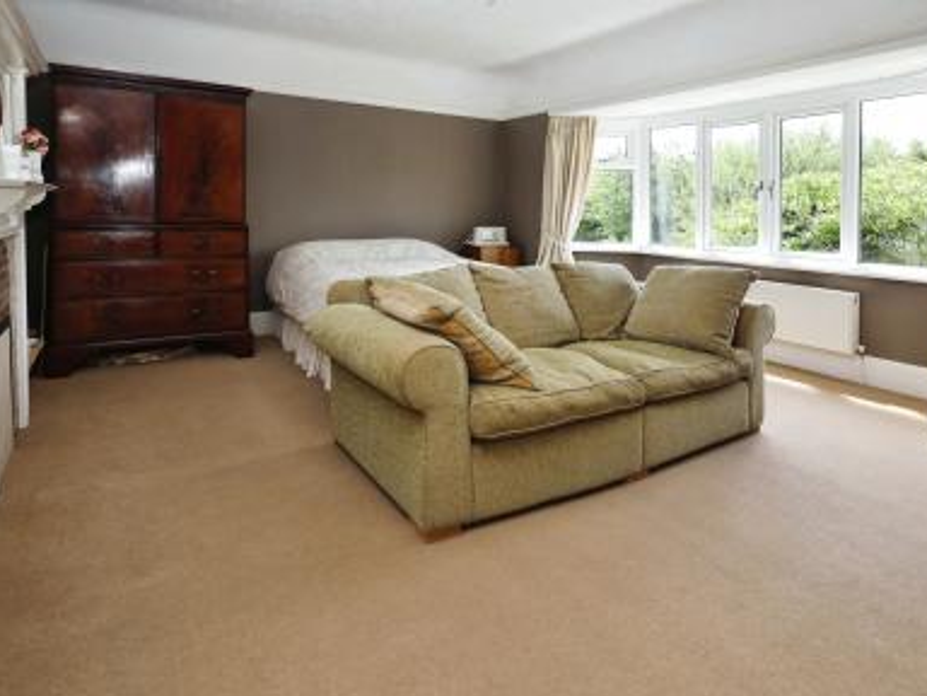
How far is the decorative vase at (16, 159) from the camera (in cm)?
303.1
